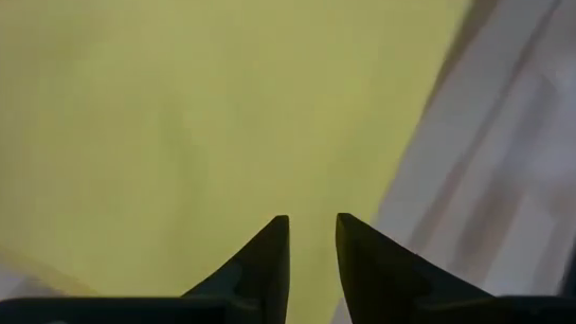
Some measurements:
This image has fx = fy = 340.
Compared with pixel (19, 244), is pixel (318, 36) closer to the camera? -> No
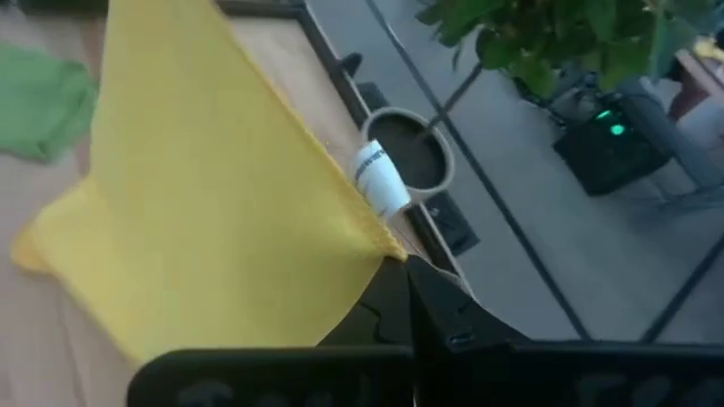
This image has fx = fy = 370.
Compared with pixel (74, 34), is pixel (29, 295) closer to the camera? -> Yes
